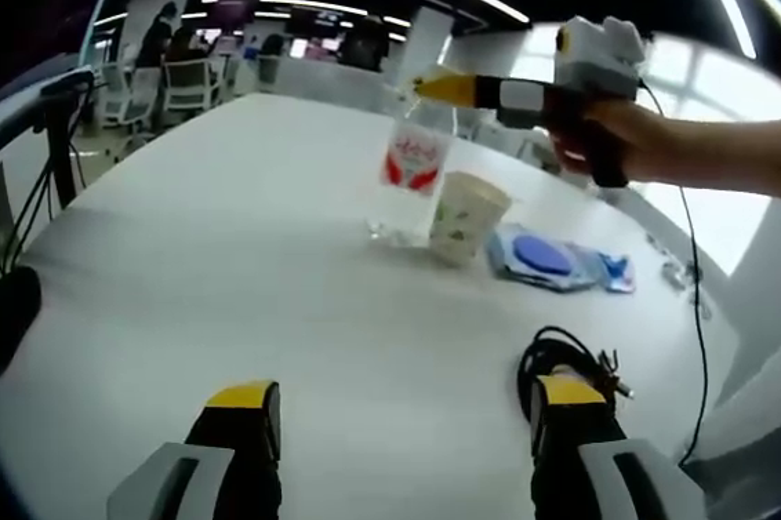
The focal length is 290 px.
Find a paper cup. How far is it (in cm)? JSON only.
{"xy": [472, 206], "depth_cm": 25.0}
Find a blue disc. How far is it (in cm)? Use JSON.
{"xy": [534, 251], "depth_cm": 36.6}
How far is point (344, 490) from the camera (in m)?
0.11
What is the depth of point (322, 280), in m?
0.22
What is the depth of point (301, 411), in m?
0.14
